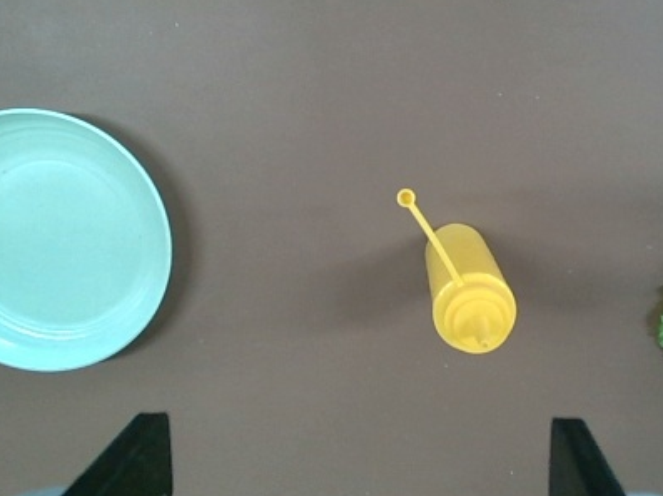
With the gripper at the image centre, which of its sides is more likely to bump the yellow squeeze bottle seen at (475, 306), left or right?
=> right
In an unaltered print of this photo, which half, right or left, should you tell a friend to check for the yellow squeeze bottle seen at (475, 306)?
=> right
